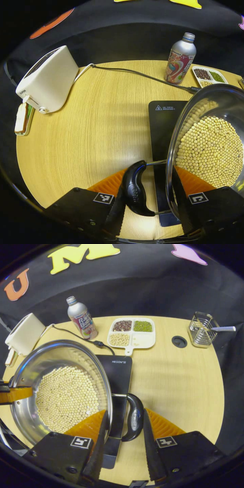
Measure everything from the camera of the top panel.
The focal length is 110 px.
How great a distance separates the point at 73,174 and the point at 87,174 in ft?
0.133

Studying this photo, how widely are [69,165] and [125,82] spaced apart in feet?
0.929

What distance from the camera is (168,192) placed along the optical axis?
8.1 centimetres

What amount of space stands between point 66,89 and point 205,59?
0.541 metres

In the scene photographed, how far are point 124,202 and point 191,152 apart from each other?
0.137m

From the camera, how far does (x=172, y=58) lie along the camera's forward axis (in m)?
0.190

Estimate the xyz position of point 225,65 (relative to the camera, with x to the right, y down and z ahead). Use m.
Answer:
(0.447, -0.323, 0.262)

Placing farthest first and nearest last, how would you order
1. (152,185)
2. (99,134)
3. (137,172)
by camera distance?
(99,134), (152,185), (137,172)

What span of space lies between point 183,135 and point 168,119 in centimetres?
5.5

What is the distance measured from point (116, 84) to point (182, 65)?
0.181m

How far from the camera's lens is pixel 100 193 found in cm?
7.4

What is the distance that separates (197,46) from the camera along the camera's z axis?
254 mm

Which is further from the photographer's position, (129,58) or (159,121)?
(129,58)

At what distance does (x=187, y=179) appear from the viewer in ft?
0.278

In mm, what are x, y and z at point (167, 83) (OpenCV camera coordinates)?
(118, -122, 258)

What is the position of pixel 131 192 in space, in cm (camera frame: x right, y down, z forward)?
(0.4, 8.3, 9.1)

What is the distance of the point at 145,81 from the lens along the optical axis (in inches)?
10.86

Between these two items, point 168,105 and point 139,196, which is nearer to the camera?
point 139,196

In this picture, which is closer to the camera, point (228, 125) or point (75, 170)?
point (228, 125)

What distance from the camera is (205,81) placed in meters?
0.235

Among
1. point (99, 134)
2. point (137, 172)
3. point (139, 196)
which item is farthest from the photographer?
point (99, 134)

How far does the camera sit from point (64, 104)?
0.295 m

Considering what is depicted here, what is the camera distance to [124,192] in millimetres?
89
